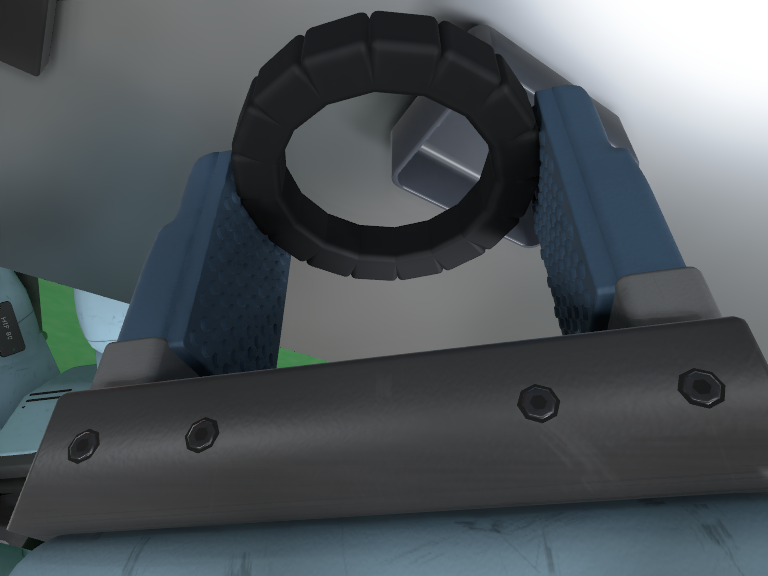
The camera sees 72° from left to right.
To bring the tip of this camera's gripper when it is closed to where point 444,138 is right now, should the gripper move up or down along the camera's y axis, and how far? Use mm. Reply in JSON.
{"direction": "up", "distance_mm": 69}

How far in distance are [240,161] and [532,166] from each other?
0.060m

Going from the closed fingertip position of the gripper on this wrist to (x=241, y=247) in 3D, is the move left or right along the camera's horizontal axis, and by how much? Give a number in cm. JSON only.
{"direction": "left", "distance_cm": 3.4}

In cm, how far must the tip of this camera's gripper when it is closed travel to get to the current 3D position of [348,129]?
21.7

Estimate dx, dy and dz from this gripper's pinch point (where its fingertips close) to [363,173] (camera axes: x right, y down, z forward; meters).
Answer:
(-0.016, -0.053, 0.232)

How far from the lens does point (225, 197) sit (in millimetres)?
112

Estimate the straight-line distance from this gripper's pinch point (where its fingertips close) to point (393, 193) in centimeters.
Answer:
25.0

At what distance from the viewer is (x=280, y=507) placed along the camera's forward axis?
0.061 metres

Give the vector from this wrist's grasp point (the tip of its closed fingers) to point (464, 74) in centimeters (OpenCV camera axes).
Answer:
(1.2, -1.2, -3.6)

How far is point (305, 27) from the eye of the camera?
28.0 centimetres

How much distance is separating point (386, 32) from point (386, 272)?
62mm

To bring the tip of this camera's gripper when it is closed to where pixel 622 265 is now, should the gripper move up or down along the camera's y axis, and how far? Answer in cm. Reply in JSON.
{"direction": "down", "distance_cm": 2.2}

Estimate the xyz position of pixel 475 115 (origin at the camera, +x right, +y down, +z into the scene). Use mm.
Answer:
(17, -33, 99)

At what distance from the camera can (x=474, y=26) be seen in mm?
280

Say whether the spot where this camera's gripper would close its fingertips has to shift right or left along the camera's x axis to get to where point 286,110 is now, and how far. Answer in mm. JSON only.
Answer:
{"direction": "left", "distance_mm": 21}

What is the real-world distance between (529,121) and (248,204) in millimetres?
62

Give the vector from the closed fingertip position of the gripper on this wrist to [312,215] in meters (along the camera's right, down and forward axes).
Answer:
(-0.020, 0.008, 0.001)

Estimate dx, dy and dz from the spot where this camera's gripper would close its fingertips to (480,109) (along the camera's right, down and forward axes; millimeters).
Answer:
(16, -8, -31)

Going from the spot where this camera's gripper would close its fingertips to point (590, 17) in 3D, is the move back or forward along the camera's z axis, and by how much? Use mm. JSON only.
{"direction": "forward", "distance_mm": 147}

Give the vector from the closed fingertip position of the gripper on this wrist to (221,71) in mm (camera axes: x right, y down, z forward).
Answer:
(-95, -98, 171)
